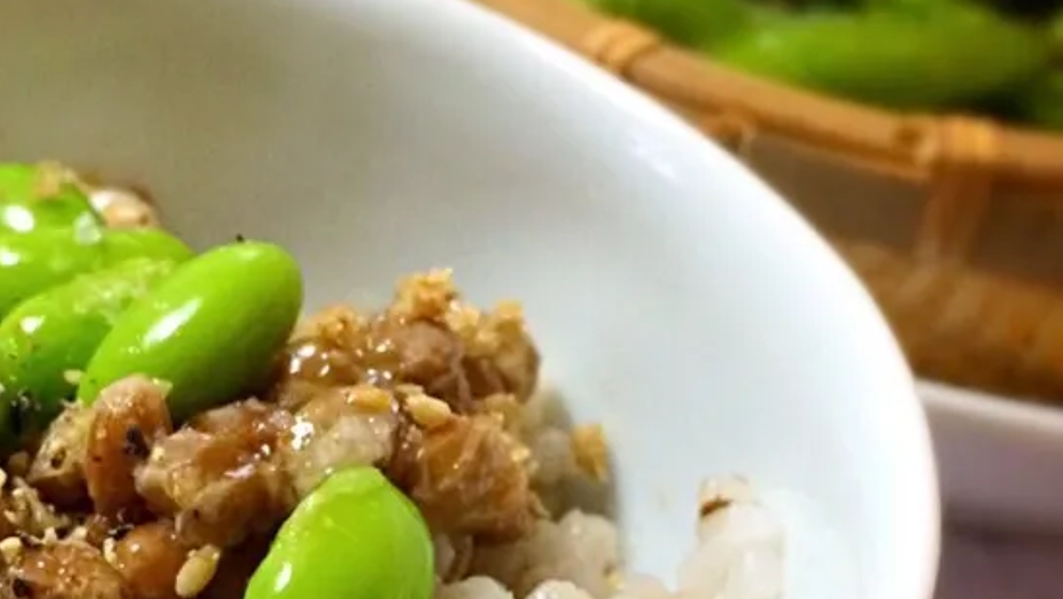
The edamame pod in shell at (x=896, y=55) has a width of 1.2 cm.
